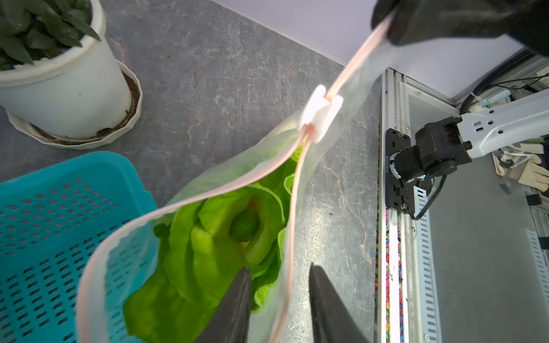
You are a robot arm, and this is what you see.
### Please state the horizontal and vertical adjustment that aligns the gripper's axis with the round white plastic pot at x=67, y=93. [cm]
24.5 centimetres left, then 6.0 centimetres up

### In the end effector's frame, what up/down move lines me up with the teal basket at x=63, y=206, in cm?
4.9 centimetres down

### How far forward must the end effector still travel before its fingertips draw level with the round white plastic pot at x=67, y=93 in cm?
~17.6 centimetres

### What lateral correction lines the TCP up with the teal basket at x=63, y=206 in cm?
24.7 centimetres left

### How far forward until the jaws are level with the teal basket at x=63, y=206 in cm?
~11.9 centimetres

